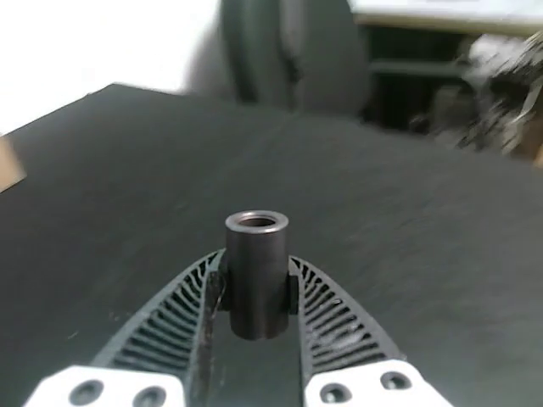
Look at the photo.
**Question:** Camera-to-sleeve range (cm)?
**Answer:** 11.5 centimetres

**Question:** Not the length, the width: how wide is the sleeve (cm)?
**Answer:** 2.0 centimetres

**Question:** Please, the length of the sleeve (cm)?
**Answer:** 4.1 centimetres

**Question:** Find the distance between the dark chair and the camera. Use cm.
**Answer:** 74.1 centimetres

